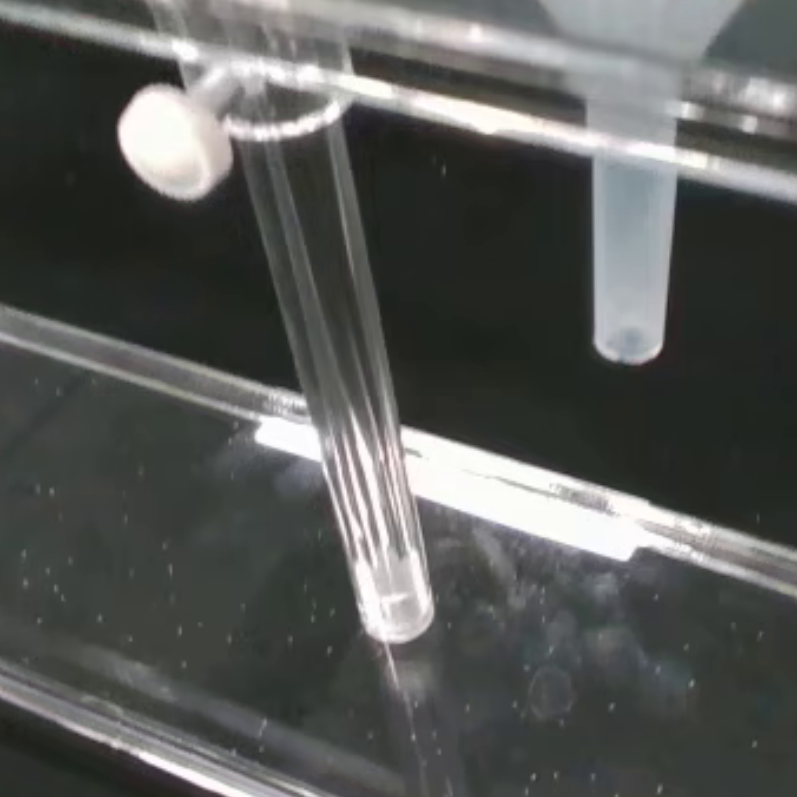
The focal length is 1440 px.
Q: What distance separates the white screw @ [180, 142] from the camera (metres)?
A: 0.181 m, roughly.
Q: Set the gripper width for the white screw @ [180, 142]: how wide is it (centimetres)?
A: Just about 1.3 cm.
